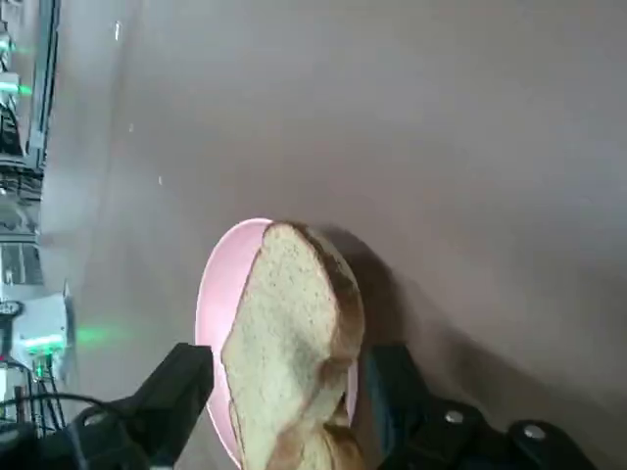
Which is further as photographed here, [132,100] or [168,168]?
[132,100]

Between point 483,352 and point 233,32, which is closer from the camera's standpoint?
point 483,352

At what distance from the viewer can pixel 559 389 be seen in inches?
6.40

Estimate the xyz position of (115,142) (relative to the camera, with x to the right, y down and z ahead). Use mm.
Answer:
(-378, -181, 706)

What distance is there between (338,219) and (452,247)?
8.7cm

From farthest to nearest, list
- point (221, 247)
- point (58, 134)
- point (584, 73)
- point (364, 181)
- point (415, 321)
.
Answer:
1. point (58, 134)
2. point (221, 247)
3. point (364, 181)
4. point (415, 321)
5. point (584, 73)

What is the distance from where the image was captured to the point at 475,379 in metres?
0.190

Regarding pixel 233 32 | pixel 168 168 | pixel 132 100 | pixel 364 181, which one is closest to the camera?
pixel 364 181

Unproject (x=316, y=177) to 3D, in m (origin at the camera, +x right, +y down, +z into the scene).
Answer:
(0.000, -0.046, 0.283)

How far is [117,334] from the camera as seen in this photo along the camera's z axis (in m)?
0.656

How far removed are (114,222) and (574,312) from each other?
0.718m

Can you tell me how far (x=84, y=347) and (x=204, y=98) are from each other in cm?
70.0

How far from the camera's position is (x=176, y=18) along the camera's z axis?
0.499 m

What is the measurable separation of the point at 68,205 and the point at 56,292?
29.6cm

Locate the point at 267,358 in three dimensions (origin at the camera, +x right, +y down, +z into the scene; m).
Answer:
(-0.030, 0.075, 0.236)

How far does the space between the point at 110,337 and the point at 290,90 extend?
60.0 centimetres

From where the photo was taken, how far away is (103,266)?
0.741 m

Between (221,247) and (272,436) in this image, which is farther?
(221,247)

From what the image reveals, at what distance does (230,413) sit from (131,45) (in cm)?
63.3

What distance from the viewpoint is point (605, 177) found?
15.3 centimetres

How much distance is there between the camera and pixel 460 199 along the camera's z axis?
19.9 centimetres

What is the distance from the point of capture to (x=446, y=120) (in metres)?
0.207

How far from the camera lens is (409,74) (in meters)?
0.226
